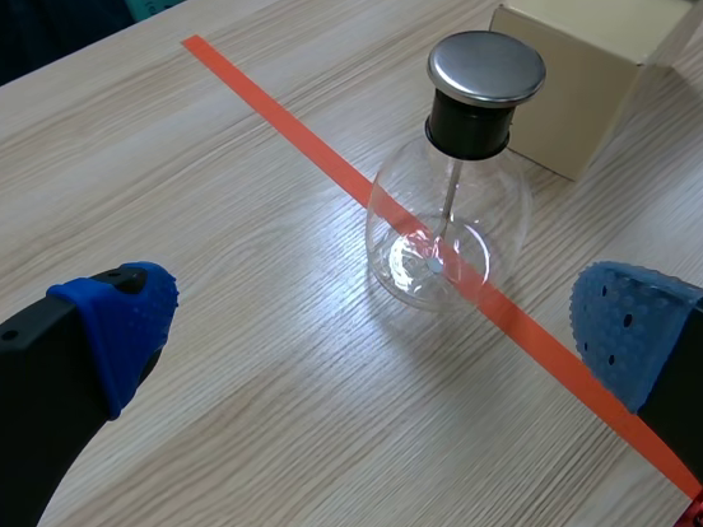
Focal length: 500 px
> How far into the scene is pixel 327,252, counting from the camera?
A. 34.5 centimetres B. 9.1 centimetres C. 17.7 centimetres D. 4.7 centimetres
A
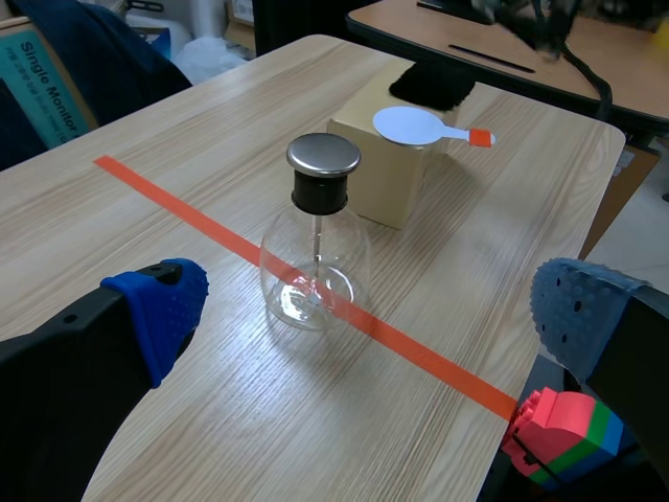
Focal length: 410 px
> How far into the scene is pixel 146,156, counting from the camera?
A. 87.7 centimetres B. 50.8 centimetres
B
